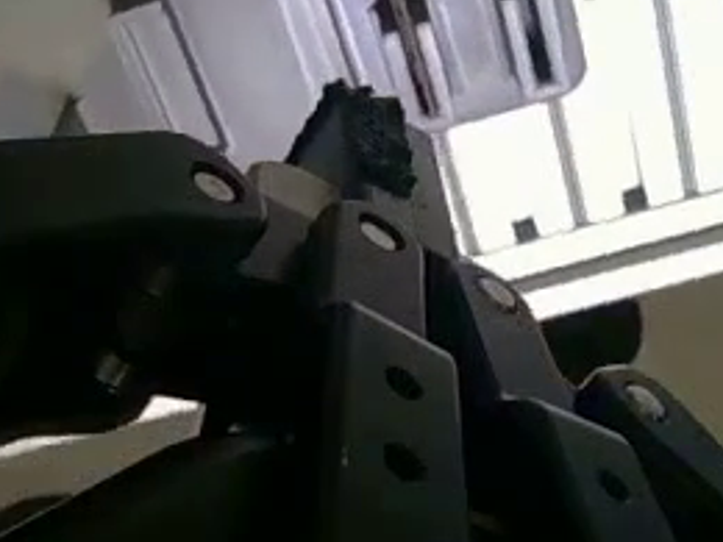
[INFO] measured depth of the spot at pixel column 515, row 318: 12.2 cm
[INFO] measured depth of the spot at pixel column 538, row 368: 11.4 cm
[INFO] measured depth of the spot at pixel column 635, row 9: 34.7 cm
[INFO] measured depth of the spot at pixel column 362, row 154: 14.5 cm
[INFO] measured depth of the spot at pixel column 340, row 479: 7.7 cm
[INFO] measured depth of the spot at pixel column 702, row 429: 11.6 cm
